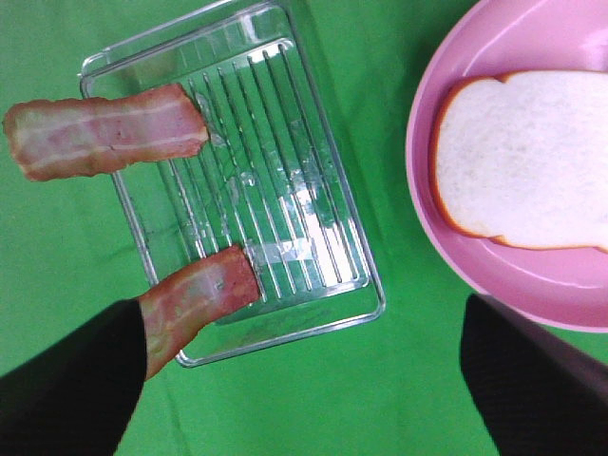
Which of the point at x=604, y=313 or the point at x=436, y=421 is the shorter distance from the camera?

Of the two, the point at x=604, y=313 and the point at x=436, y=421, the one nearest the camera is the point at x=604, y=313.

Is the point at x=401, y=262 nearer to the point the photo was taken from than the point at x=19, y=134?

nope

From where this photo was taken, how far away is the point at x=180, y=315 in cm?

The z-distance from the camera to the point at x=180, y=315 is 29.8 centimetres.

If I'm looking through this camera, how far away is the point at x=284, y=98 in cm?

The estimated depth of the point at x=284, y=98 from the camera is 31.1 centimetres.

The point at x=499, y=252 is how far from the camera in cm?

Measured from the camera, the point at x=499, y=252 is 29.1 centimetres away.

How far apart are the point at x=19, y=134 and the point at x=401, y=262 in real space, point to point in cm?

The point at x=19, y=134 and the point at x=401, y=262 sit about 23.3 centimetres from each other.

